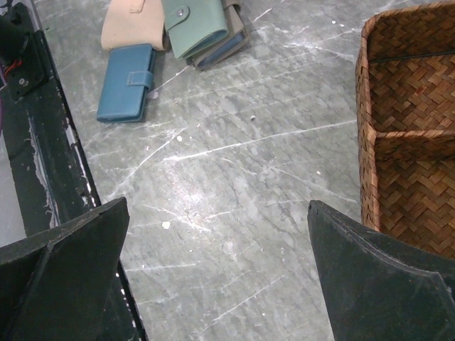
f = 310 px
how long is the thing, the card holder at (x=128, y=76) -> Best guess, 108 millimeters.
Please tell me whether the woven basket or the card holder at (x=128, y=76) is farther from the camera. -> The card holder, it's more distant.
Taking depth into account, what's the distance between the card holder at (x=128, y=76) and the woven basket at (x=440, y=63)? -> ~359 millimeters
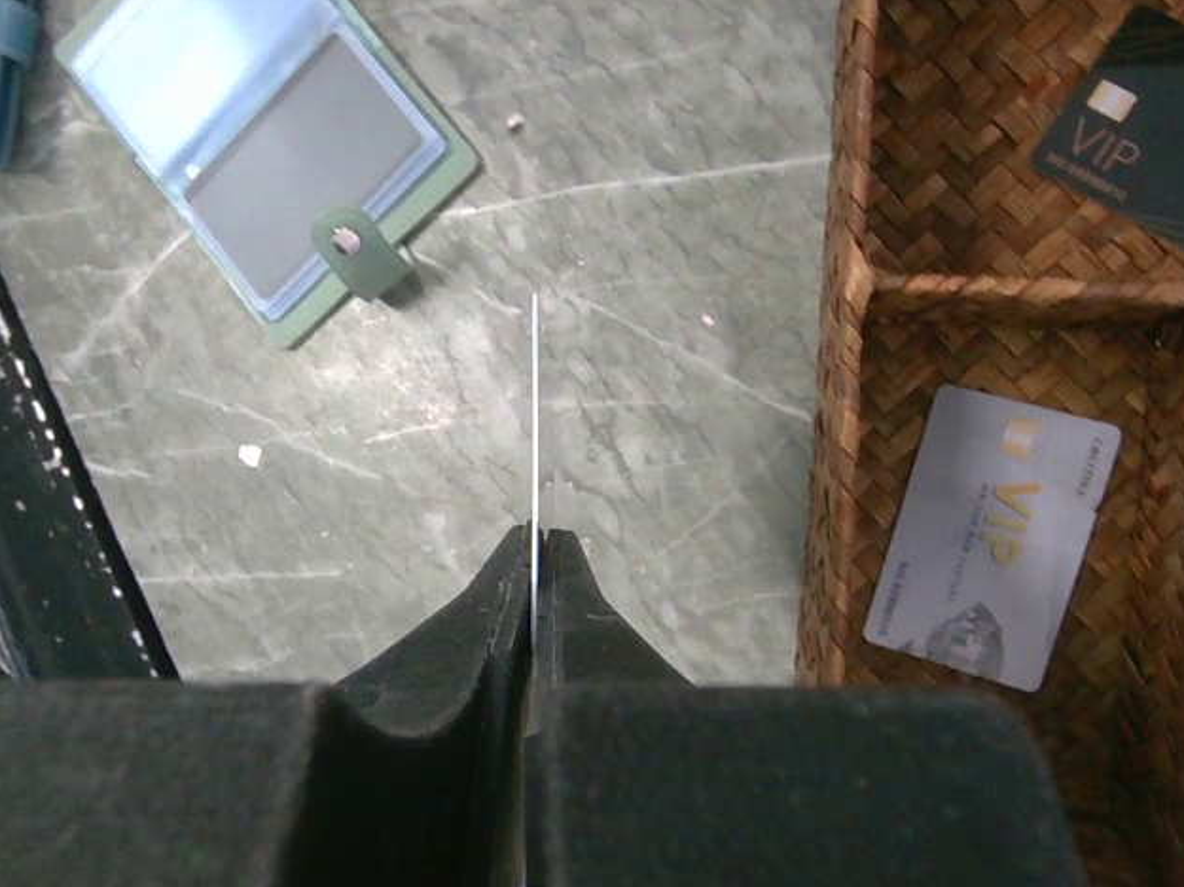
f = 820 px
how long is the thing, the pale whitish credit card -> Best guess, 85 millimeters.
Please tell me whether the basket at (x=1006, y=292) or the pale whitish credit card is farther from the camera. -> The pale whitish credit card, it's more distant.
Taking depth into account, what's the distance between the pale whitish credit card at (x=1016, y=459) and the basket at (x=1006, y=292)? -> ~90 millimeters
